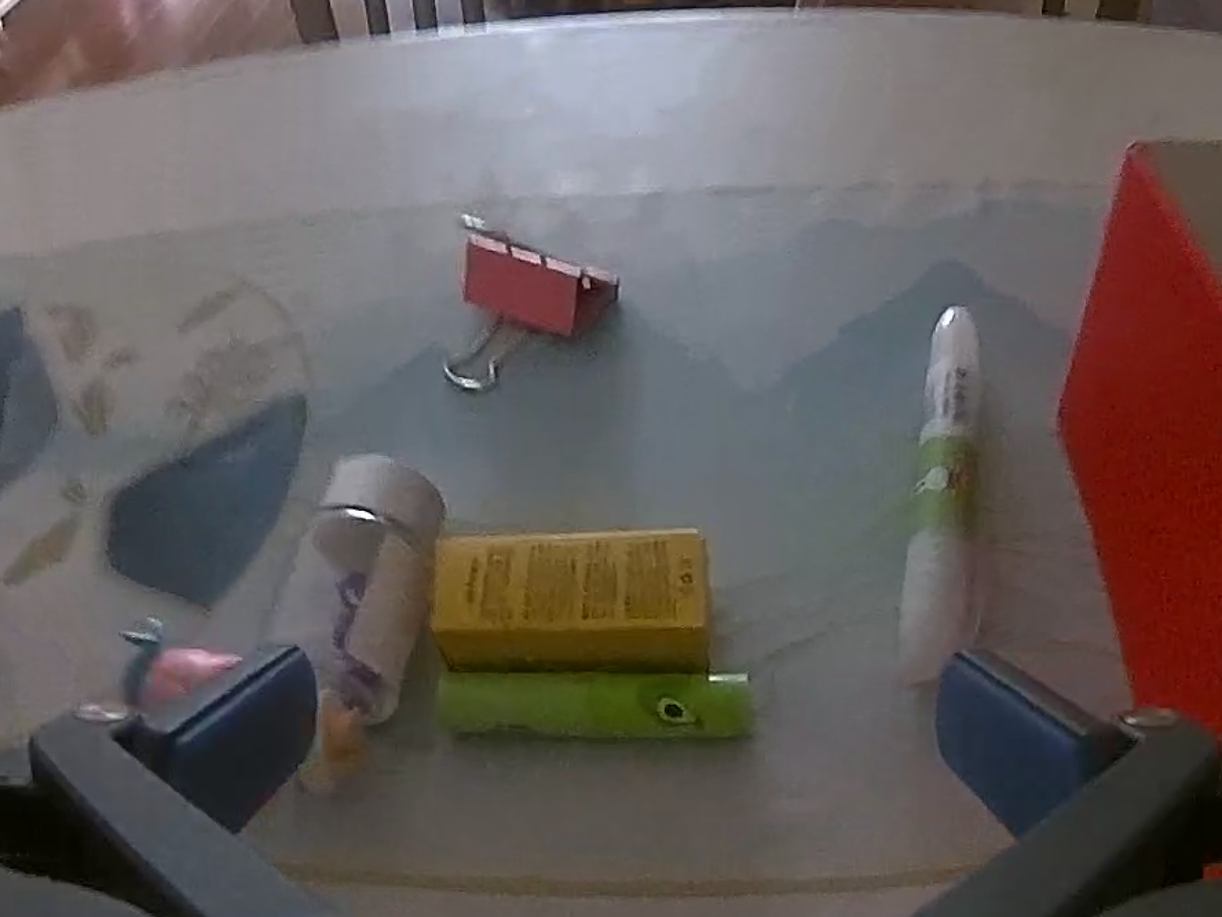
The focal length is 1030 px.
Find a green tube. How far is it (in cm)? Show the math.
Location: (599, 707)
Opposite edges: (438, 705), (752, 707)
Apparent size = sqrt((752 - 438)^2 + (707 - 705)^2) = 314 px
Real size: about 7.8 cm
Distance from the camera = focal length * real size / apparent size = 1030 * 7.8 / 314 = 25.6 cm
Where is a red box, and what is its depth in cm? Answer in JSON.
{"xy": [1204, 500], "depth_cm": 20.3}
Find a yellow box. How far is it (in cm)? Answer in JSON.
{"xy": [571, 603], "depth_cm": 24.8}
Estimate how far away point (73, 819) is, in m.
0.070
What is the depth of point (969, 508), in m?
0.275
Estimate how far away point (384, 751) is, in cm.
25.4
